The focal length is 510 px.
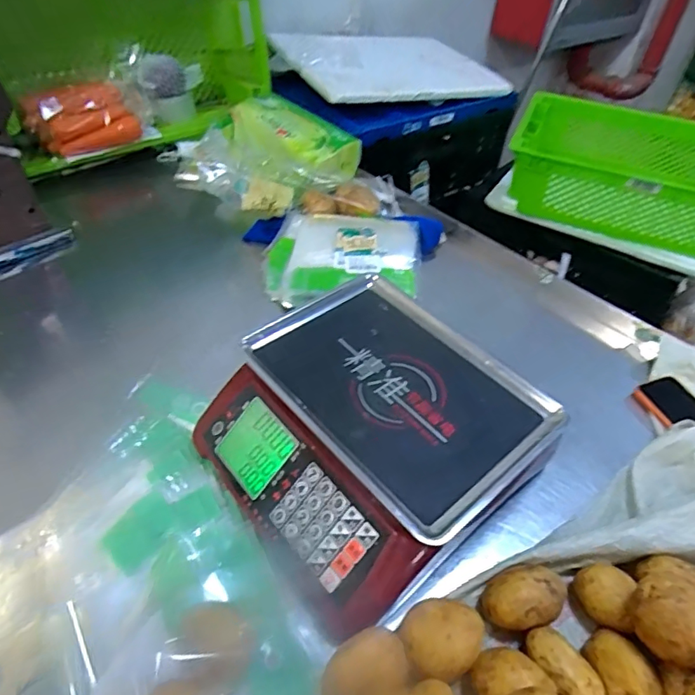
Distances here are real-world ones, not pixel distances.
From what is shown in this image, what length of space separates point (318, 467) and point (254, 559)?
4.95 inches

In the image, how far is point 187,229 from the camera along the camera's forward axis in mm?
1109

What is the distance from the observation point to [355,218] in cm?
90.0

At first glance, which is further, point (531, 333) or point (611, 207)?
point (611, 207)

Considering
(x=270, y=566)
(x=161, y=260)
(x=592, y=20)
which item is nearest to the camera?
(x=270, y=566)

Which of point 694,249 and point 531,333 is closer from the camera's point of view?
point 531,333

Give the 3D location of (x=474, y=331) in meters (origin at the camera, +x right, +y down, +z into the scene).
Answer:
(0.227, -0.028, 0.911)

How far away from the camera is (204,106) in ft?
3.59

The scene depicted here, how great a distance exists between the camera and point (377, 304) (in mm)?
685

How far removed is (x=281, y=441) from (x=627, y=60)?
1712mm

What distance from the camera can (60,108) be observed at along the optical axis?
83.3 cm

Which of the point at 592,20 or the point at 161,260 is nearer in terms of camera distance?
the point at 161,260

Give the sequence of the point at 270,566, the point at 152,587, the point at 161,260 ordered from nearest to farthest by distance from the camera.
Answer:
the point at 152,587, the point at 270,566, the point at 161,260

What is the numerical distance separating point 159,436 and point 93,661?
258mm

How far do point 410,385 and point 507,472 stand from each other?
14.5 cm

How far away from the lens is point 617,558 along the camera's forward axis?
54.6 centimetres

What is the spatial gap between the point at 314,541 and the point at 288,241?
523 mm

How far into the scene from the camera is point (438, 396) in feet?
1.94

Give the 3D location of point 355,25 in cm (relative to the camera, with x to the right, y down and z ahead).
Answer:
(1.9, -78.4, 123.8)

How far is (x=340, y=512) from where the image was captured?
52.7cm

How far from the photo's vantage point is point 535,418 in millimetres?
566

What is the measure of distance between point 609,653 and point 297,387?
0.40m

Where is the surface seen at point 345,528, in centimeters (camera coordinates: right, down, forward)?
(-0.2, 18.5, 52.0)
